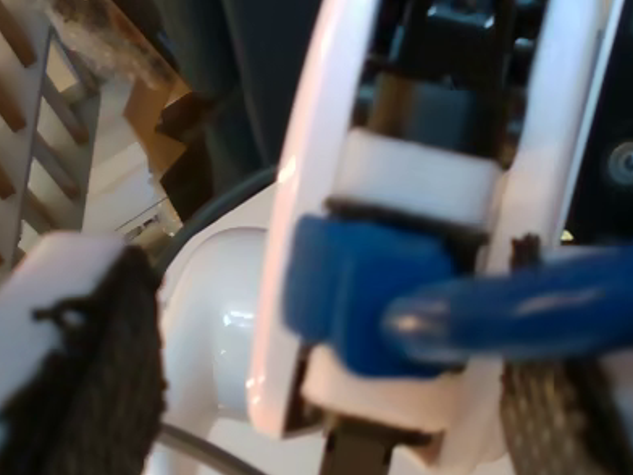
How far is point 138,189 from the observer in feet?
16.420

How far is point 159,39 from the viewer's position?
12.120 feet

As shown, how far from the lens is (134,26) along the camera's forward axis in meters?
3.660

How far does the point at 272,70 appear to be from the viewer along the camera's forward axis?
2.428 meters

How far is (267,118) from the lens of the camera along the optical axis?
2581 millimetres
